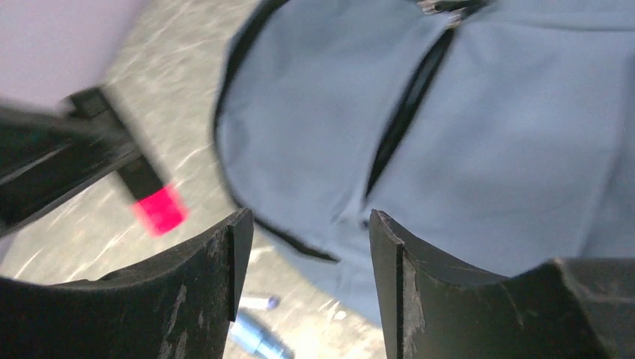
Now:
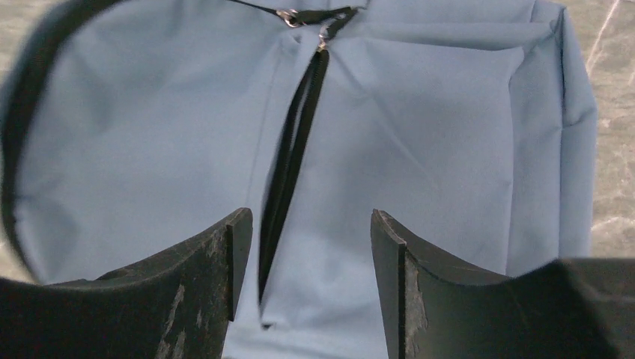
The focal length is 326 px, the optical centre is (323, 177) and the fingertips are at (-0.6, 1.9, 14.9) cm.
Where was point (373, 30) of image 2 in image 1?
[506, 16]
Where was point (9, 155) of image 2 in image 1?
[226, 82]
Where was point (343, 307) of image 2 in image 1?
[425, 222]
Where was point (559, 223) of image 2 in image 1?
out of view
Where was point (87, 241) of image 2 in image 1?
[254, 147]
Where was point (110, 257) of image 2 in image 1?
[266, 161]
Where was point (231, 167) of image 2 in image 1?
[361, 113]
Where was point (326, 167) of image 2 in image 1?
[437, 121]
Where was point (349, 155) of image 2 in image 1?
[459, 113]
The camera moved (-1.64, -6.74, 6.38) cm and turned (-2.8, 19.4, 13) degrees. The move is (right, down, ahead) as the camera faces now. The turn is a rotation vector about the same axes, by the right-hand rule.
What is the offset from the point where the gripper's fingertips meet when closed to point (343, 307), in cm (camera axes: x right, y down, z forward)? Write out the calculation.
In image 1: (425, 222)
Lens distortion: small
Corrected for the turn = (425, 222) rotated by (2.8, -19.4, -13) degrees = (317, 193)
Shift in y = 193 − 307 = -114 px
Pixels from centre = 193 − 177 = 16 px
Depth = (focal length × move down − pixels from centre × move ahead) ÷ shift = (326 × (-6.74) − 16 × 6.38) ÷ (-114) = (-2197.24 − 102.08) ÷ (-114) = -2299.32 ÷ (-114) = 20.2 cm
Right of the camera = (x − centre x) × depth ÷ focal length = (343 − 323) × 20.2 ÷ 326 = 1.2 cm
Down from the camera = (y − centre y) × depth ÷ focal length = (307 − 177) × 20.2 ÷ 326 = 8.1 cm
Offset = (right, down, depth) − fingertips = (1.2, 8.1, 20.2) − (-0.6, 1.9, 14.9) = (1.8, 6.2, 5.3) cm
Between the fingers? no
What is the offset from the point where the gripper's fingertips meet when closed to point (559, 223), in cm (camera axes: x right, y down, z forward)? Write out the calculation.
In image 1: out of view, so can't triangulate
Depth ≈ 21.7 cm
Right of the camera ≈ 15.9 cm
Down from the camera ≈ 3.1 cm
Offset = (right, down, depth) − fingertips = (15.9, 3.1, 21.7) − (-0.6, 1.9, 14.9) = (16.5, 1.2, 6.8) cm
Between the fingers? no
